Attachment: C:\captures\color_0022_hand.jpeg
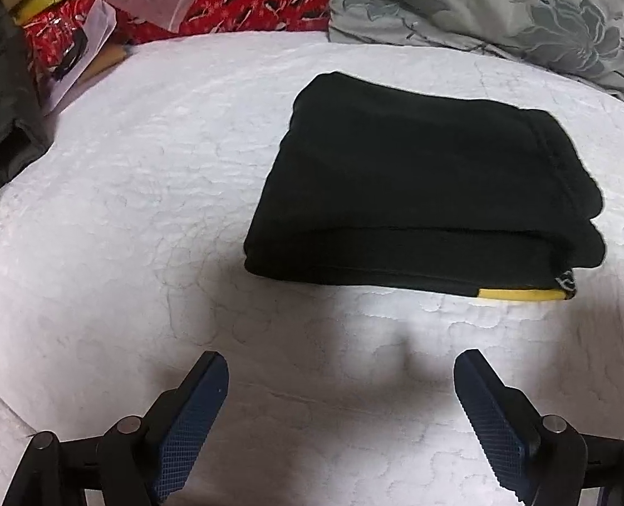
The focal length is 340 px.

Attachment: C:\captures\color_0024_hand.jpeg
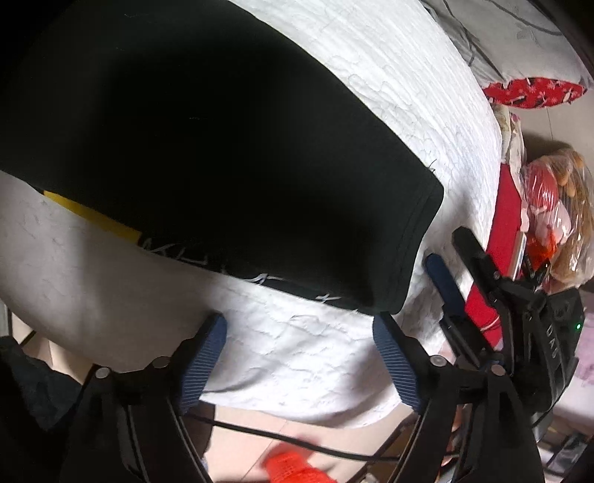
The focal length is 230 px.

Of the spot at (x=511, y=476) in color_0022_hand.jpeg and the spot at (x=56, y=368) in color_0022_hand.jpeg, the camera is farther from the spot at (x=56, y=368) in color_0022_hand.jpeg.
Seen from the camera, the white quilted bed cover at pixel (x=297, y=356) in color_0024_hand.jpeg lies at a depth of 5 inches.
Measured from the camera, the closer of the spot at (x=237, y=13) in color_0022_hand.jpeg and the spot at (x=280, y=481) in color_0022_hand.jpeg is the spot at (x=280, y=481) in color_0022_hand.jpeg.
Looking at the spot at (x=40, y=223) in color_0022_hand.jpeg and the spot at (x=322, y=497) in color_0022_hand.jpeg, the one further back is the spot at (x=40, y=223) in color_0022_hand.jpeg.
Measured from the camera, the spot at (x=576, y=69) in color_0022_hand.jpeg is 14 inches away.
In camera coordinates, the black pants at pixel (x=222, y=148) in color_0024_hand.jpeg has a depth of 3 inches.
